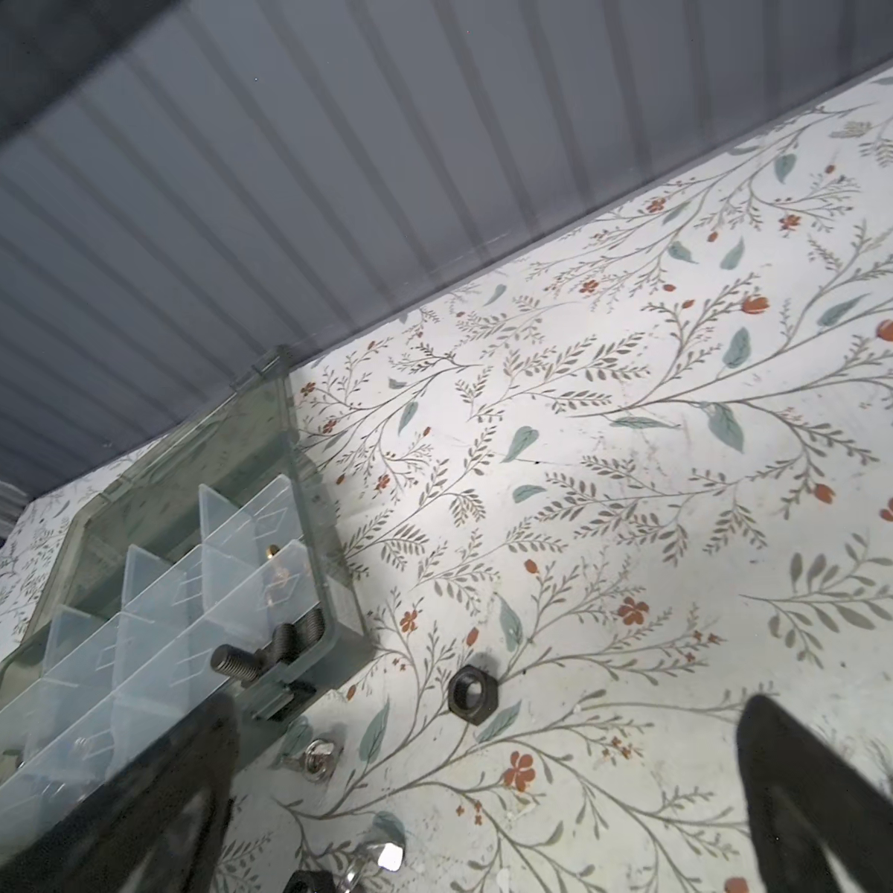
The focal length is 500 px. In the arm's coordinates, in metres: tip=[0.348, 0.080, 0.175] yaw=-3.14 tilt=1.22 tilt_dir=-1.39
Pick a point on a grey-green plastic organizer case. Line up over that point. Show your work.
Grey-green plastic organizer case: at (199, 556)
Where the gripper would land: (666, 825)
Offset right in the picture ≈ -0.280 m
Offset up in the picture ≈ 0.148 m
Picture right, in the arm's axes = (cos(yaw), sin(yaw)) = (cos(-3.14), sin(-3.14)) = (-1.000, -0.002)
Picture up, in the arm's axes = (-sin(yaw), cos(yaw)) = (0.002, -1.000)
Move = offset right × picture right + offset up × picture up = -0.280 × (-1.000, -0.002) + 0.148 × (0.002, -1.000) = (0.280, -0.147) m
Goal = tip + move = (0.348, 0.080) + (0.280, -0.147) = (0.628, -0.067) m
Distance to move = √(0.280² + (-0.147)²) = 0.316 m
Lined up to begin with (within 0.02 m)? 0.316 ≥ 0.02, so no
